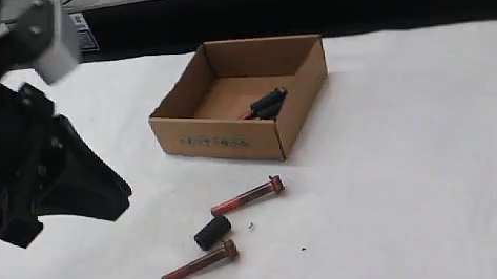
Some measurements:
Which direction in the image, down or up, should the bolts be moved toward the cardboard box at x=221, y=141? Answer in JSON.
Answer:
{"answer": "up"}
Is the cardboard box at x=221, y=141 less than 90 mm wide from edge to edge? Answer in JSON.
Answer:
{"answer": false}
